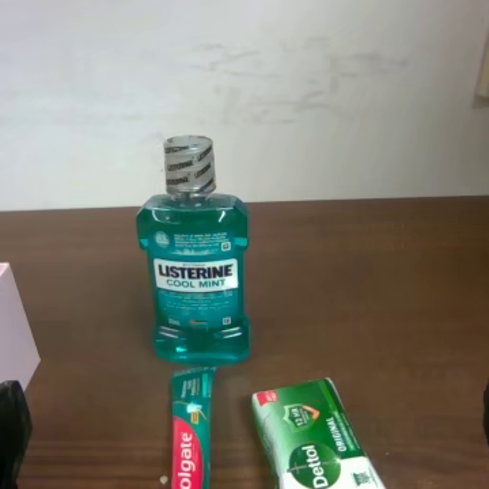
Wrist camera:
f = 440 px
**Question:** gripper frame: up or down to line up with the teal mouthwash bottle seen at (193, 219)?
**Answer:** down

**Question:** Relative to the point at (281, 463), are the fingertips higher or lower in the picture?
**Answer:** higher

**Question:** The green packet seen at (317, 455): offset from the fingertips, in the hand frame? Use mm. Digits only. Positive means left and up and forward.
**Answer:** -44, -143, 105

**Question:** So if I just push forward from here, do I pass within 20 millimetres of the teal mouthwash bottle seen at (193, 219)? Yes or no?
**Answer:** no

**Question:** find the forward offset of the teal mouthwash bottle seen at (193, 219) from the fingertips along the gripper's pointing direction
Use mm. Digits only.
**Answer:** 205

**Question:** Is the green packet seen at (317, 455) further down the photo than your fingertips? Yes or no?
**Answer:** yes

